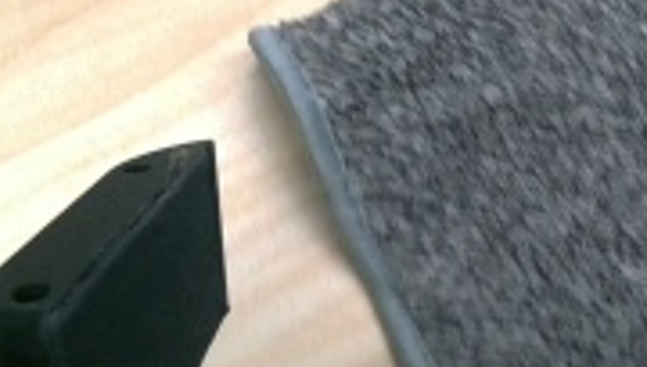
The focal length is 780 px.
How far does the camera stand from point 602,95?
0.16 metres

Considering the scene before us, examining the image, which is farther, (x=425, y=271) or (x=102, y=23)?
(x=102, y=23)

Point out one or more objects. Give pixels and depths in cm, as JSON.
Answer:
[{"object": "towel", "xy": [274, 48], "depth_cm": 15.6}]

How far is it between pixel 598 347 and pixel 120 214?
92 millimetres

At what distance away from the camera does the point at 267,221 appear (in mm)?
147

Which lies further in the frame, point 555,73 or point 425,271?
point 555,73

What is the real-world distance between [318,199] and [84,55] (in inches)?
2.18

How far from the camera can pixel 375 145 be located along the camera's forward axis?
0.15 m

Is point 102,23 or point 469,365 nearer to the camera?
point 469,365

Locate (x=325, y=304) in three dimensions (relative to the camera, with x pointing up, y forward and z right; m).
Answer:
(-0.021, 0.141, 0.001)

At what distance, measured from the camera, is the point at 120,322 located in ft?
0.26

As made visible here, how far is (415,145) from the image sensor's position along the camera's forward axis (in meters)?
0.15

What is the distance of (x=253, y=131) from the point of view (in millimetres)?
156

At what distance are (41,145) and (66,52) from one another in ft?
0.07

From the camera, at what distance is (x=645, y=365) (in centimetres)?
13.6

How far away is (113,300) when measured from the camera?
76 mm

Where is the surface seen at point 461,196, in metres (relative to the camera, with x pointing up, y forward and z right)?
(-0.002, 0.150, 0.027)

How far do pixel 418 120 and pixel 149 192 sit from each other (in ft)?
0.27
